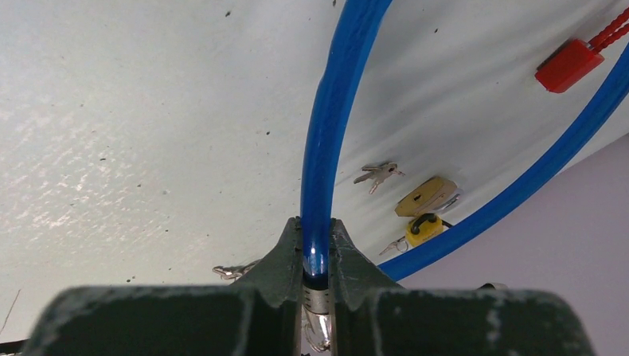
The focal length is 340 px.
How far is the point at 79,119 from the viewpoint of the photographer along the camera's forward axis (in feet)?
0.372

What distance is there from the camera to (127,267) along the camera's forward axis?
0.695 feet

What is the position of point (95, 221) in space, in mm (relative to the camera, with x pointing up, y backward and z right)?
(-20, -161, -102)

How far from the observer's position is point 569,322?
3.2cm

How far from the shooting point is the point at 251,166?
0.586 feet

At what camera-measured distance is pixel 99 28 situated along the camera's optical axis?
0.093 meters

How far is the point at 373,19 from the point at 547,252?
2.601 feet

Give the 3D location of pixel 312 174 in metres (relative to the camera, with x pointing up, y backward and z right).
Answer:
(0.001, -0.106, -0.001)

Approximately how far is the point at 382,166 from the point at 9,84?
0.680 feet

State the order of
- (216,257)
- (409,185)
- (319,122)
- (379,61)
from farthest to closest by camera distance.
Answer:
(409,185), (216,257), (379,61), (319,122)

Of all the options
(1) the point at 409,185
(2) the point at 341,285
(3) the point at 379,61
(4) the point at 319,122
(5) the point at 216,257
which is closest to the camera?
(2) the point at 341,285

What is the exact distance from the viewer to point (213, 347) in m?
0.031

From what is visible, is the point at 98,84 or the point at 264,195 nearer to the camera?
the point at 98,84

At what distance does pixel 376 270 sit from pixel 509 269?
76.8 centimetres

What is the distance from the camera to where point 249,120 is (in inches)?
5.89

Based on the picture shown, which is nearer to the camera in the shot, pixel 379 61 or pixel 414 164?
pixel 379 61

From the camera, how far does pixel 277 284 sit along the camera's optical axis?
0.255ft

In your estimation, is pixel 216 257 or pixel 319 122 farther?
pixel 216 257

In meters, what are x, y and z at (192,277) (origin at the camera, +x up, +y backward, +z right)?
(-0.079, -0.272, -0.097)

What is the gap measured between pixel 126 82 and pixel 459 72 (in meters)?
0.166

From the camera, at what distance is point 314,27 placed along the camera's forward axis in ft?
0.406

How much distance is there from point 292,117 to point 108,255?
0.423 feet

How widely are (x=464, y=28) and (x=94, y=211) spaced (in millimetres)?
191
